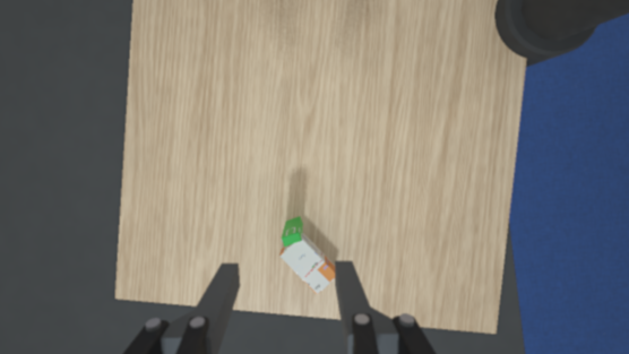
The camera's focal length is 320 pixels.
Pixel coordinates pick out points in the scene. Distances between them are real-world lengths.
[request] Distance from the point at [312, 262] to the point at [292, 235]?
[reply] about 5.5 cm
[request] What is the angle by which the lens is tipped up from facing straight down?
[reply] about 6°
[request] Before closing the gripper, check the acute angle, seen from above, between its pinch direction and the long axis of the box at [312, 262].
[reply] about 48°
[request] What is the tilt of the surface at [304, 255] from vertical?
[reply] about 90°
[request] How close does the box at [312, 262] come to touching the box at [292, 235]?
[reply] about 0.6 cm
